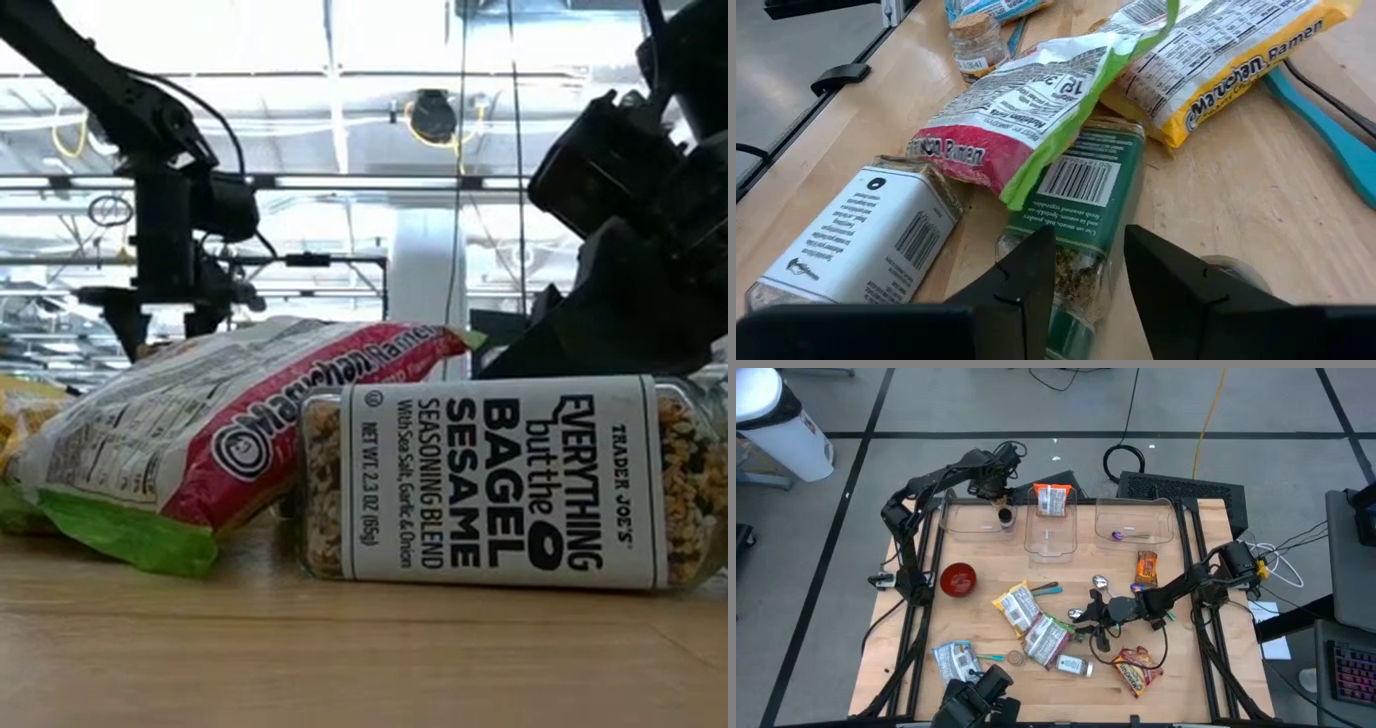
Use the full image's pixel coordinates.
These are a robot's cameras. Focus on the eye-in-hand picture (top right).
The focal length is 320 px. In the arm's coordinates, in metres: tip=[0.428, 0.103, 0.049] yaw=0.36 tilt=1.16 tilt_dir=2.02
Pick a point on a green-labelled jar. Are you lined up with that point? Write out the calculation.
Green-labelled jar: pixel (1080, 204)
Spot straight below the gripper: (1090, 244)
Gap right in the picture ~ -0.003 m
Gap up in the picture ~ 0.017 m
Picture right, in the arm's axes = (cos(yaw), sin(yaw)) = (cos(0.36), sin(0.36)) = (0.936, 0.352)
Picture up, in the arm's axes = (-sin(yaw), cos(yaw)) = (-0.352, 0.936)
Move = gap right * picture right + gap up * picture up = -0.003 * (0.936, 0.352) + 0.017 * (-0.352, 0.936) = (-0.009, 0.015) m
Goal = tip + move = (0.428, 0.103) + (-0.009, 0.015) = (0.419, 0.118) m
Length of the move = sqrt((-0.009)**2 + 0.015**2) = 0.017 m
Lined up (within 0.02 m)? 0.017 < 0.02, so yes
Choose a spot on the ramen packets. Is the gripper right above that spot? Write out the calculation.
Ramen packets: pixel (1016, 110)
Spot straight below the gripper: (1090, 244)
Gap right in the picture ~ -0.023 m
Gap up in the picture ~ 0.047 m
Picture right, in the arm's axes = (cos(yaw), sin(yaw)) = (cos(0.36), sin(0.36)) = (0.936, 0.352)
Picture up, in the arm's axes = (-sin(yaw), cos(yaw)) = (-0.352, 0.936)
Move = gap right * picture right + gap up * picture up = -0.023 * (0.936, 0.352) + 0.047 * (-0.352, 0.936) = (-0.038, 0.036) m
Goal = tip + move = (0.428, 0.103) + (-0.038, 0.036) = (0.390, 0.139) m
Length of the move = sqrt((-0.038)**2 + 0.036**2) = 0.052 m
Lined up (within 0.02 m)? 0.052 >= 0.02, so no
